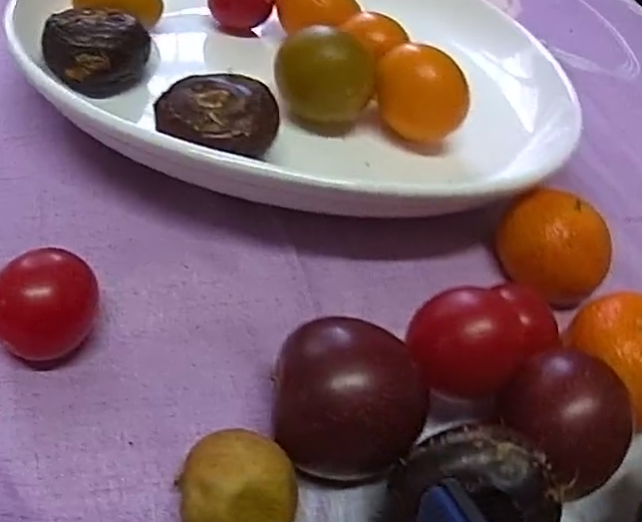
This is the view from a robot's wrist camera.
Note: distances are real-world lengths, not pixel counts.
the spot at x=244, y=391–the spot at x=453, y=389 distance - 5.4 cm
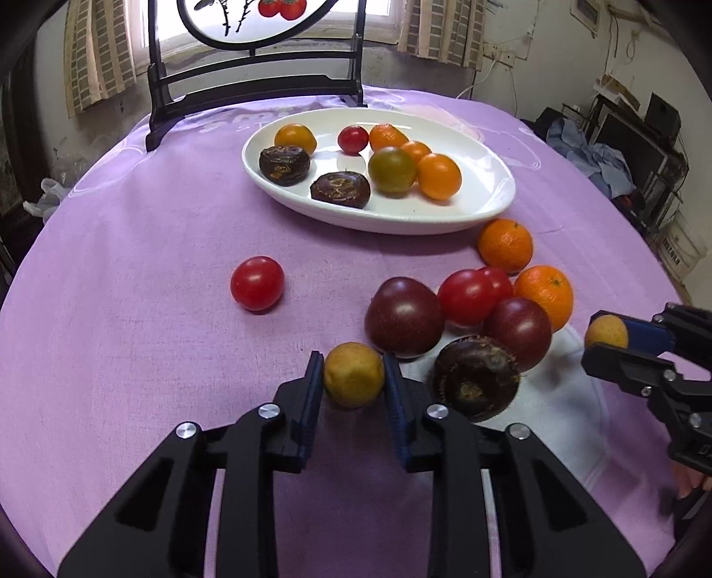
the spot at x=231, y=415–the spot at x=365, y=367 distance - 6.8 cm
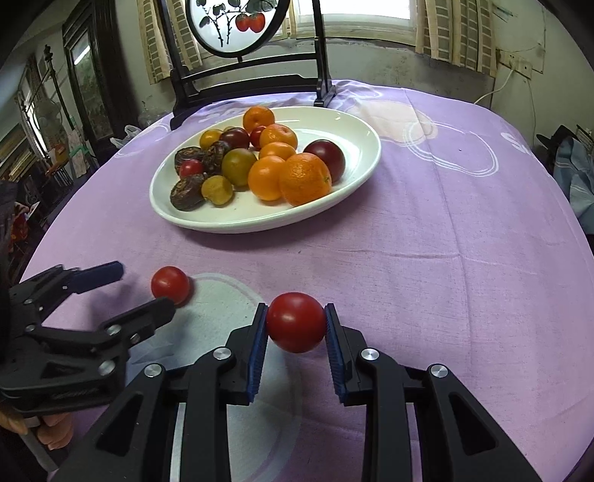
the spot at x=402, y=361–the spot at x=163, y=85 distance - 162.1 cm
